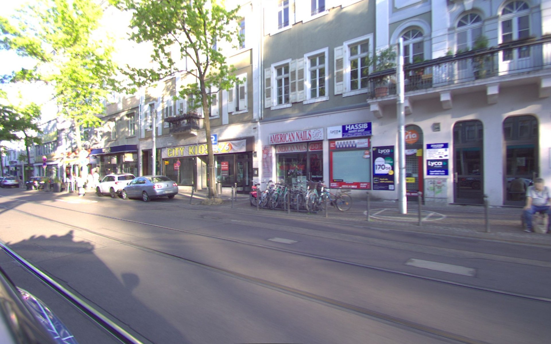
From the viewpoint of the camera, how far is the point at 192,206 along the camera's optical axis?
13965mm

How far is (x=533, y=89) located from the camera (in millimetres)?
9929

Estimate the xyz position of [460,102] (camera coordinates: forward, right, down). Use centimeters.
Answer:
(1124, 744, -261)

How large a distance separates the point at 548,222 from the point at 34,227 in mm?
13517

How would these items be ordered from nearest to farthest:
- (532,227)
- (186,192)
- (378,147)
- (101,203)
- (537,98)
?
(532,227) < (537,98) < (378,147) < (101,203) < (186,192)

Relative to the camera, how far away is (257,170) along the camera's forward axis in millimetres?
17496

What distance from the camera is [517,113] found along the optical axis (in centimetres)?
1019

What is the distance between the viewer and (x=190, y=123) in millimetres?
20874

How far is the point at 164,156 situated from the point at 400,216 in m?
19.5

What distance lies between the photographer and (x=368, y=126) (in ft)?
43.8

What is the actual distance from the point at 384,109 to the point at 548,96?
5.41 meters

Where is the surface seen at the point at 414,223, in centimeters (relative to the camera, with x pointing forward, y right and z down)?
(836, 418, 149)

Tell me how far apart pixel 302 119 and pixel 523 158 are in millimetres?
9449

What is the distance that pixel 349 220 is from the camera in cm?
930

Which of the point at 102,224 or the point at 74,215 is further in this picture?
the point at 74,215

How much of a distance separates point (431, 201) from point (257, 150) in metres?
9.75

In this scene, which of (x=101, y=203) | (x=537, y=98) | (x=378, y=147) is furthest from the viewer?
(x=101, y=203)

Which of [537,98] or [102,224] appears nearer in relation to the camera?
[102,224]

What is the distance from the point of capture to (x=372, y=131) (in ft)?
43.6

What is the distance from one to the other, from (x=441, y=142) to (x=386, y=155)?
2187 mm

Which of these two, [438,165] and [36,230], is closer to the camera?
[36,230]

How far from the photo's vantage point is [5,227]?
8.43m

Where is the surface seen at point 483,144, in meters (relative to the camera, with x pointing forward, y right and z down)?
(11.06, 8.19, -0.98)
